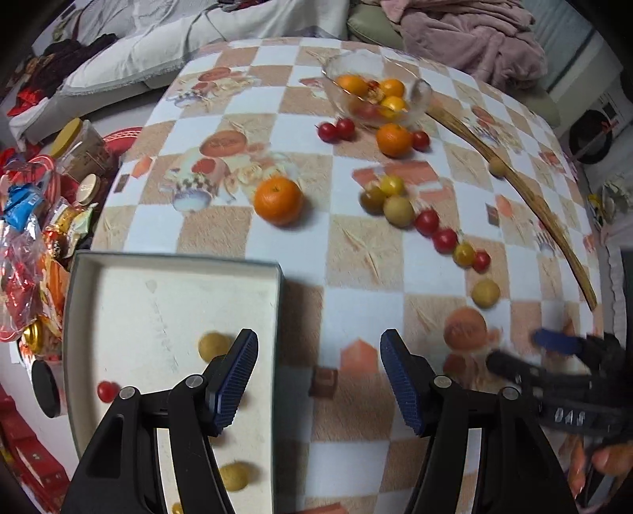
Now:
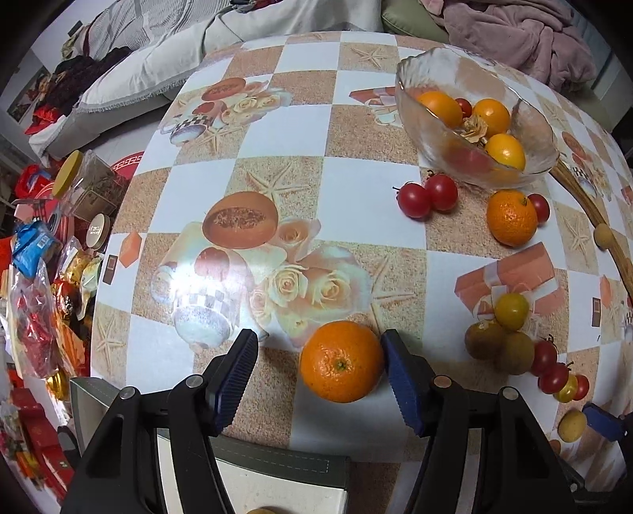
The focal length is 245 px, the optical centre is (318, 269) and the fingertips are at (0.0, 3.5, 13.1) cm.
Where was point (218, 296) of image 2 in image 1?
[206, 181]
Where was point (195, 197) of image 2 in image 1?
[194, 134]
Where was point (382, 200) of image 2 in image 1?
[309, 134]
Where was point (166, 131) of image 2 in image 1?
[171, 99]
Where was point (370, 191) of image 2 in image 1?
[303, 130]
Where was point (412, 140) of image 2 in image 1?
[333, 105]
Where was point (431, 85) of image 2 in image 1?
[353, 72]
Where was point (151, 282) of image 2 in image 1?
[158, 182]
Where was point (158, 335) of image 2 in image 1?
[158, 212]
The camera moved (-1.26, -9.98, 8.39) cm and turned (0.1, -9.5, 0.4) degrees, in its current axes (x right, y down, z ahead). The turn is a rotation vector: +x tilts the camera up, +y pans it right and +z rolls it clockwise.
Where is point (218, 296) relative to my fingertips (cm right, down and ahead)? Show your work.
In image 1: (206, 181)
Lens distortion: too large to triangulate
Depth by eye ≈ 13.8 cm
Right of the camera ≈ -6.0 cm
Down from the camera ≈ 1.6 cm
Offset = (right, down, depth) − fingertips = (-6.0, 1.6, 13.8) − (0.0, 3.5, 13.1) = (-6.0, -1.9, 0.7) cm
Is that point where the fingertips would close? no
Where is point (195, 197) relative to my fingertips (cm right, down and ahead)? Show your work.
In image 1: (194, 134)
Lens distortion: too large to triangulate
Depth by eye ≈ 15.9 cm
Right of the camera ≈ -9.2 cm
Down from the camera ≈ -5.4 cm
Offset = (right, down, depth) − fingertips = (-9.2, -5.4, 15.9) − (0.0, 3.5, 13.1) = (-9.2, -8.9, 2.8) cm
Is that point where the fingertips would close? no
